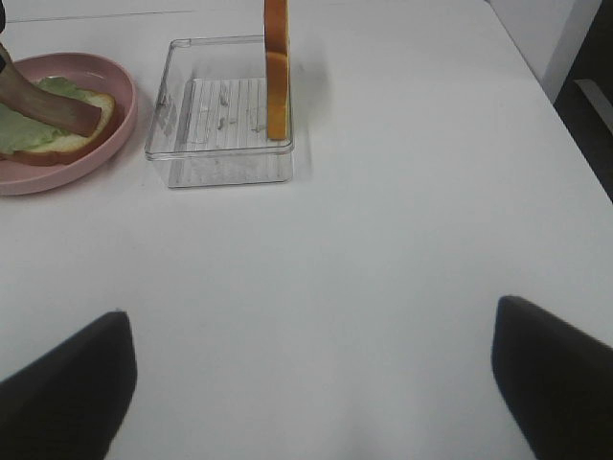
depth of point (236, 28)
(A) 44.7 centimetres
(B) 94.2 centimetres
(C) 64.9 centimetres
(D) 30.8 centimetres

C

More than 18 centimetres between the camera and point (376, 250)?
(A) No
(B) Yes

B

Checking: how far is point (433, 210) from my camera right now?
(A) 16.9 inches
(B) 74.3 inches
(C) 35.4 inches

A

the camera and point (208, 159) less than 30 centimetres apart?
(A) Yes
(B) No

B

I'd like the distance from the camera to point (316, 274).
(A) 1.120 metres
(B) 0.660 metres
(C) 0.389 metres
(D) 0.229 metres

C

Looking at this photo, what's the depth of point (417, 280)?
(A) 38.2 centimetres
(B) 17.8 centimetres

A

